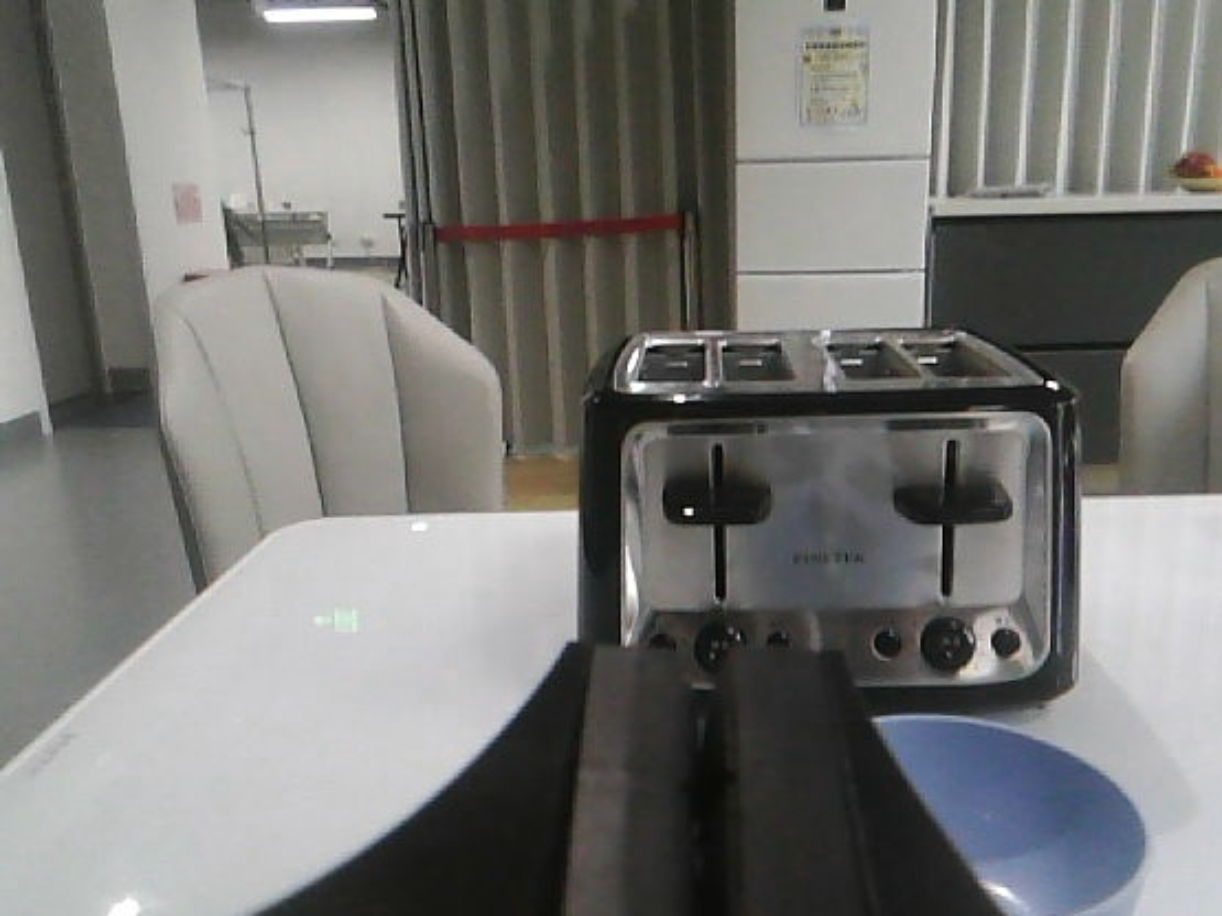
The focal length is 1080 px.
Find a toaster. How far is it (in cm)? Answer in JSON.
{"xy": [859, 494], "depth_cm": 54.0}
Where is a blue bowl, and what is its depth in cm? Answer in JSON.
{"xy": [1049, 835], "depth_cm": 42.6}
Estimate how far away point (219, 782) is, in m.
0.527
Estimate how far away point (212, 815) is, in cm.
49.9
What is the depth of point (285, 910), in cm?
7.1
